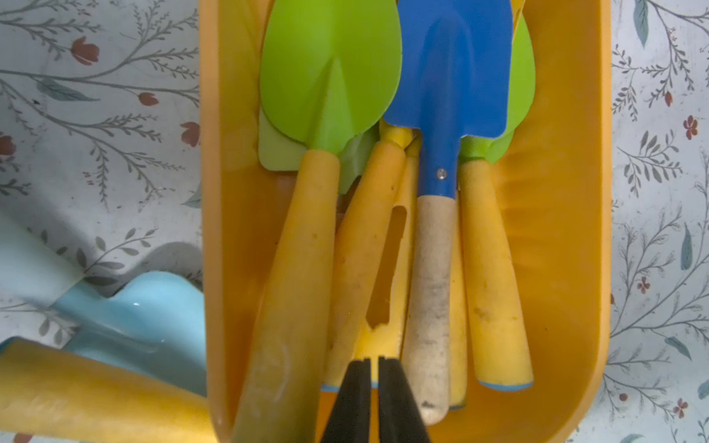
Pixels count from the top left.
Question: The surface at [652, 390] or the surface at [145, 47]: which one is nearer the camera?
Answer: surface at [145, 47]

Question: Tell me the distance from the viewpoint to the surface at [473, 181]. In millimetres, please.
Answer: 151

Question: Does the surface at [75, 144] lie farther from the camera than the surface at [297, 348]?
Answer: yep

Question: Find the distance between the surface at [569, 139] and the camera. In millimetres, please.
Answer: 139

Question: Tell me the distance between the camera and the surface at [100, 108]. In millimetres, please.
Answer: 144

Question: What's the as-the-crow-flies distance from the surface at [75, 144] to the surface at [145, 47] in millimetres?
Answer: 53

